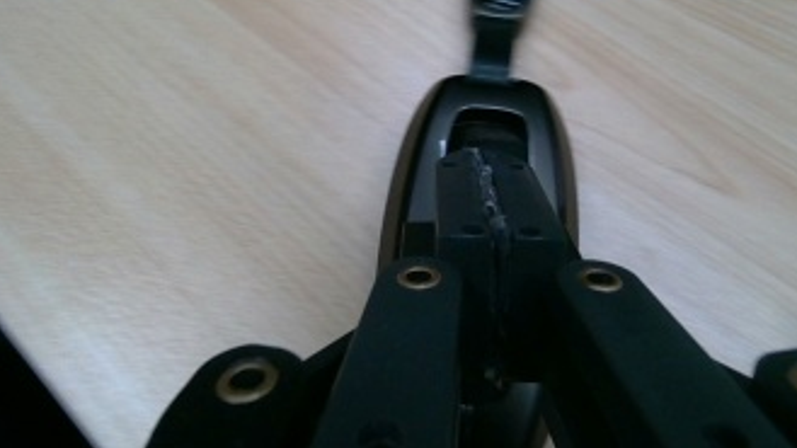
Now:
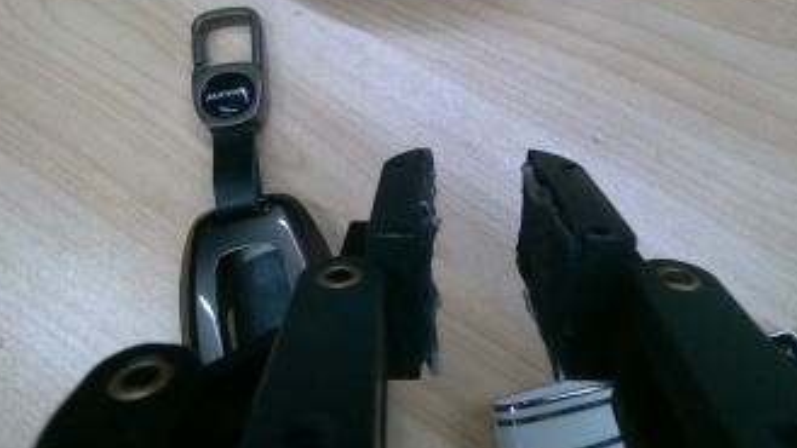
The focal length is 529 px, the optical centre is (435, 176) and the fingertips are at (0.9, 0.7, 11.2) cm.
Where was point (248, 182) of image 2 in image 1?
[503, 66]
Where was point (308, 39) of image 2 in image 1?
out of view
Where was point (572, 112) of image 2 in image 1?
out of view
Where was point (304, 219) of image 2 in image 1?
[551, 107]
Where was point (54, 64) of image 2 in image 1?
out of view
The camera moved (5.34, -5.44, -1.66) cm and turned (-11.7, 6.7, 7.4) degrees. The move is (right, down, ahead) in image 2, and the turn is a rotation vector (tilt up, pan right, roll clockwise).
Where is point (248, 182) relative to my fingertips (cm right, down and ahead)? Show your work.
Match in image 1: (503, 66)
Lens distortion: small
With the camera's turn undone = (503, 66) rotated by (11.7, -6.7, -7.4) degrees = (420, -57)
Parallax in y = -57 - 182 = -239 px
Pixels from centre = -57 - 176 = -233 px
Depth = (focal length * move down - pixels from centre * move ahead) / parallax = (529 * (-5.44) - (-233) * (-1.66)) / (-239) = (-2877.76 - 386.78) / (-239) = -3264.54 / (-239) = 13.7 cm
Right of the camera = (x - centre x) * depth / focal length = (248 - 435) * 13.7 / 529 = -4.8 cm
Down from the camera = (y - centre y) * depth / focal length = (182 - 176) * 13.7 / 529 = 0.2 cm
From the fingertips = (right, down, depth) - fingertips = (-4.8, 0.2, 13.7) - (0.9, 0.7, 11.2) = (-5.7, -0.5, 2.5) cm
Would the fingertips close on that exact spot? no
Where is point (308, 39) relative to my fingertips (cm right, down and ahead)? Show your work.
Match in image 1: out of view, so can't triangulate
Depth ≈ 17.0 cm
Right of the camera = (x - centre x) * depth / focal length = (308 - 435) * 17.0 / 529 = -4.1 cm
Down from the camera = (y - centre y) * depth / focal length = (39 - 176) * 17.0 / 529 = -4.4 cm
From the fingertips = (right, down, depth) - fingertips = (-4.1, -4.4, 17.0) - (0.9, 0.7, 11.2) = (-5.0, -5.1, 5.8) cm
Would the fingertips close on that exact spot? no
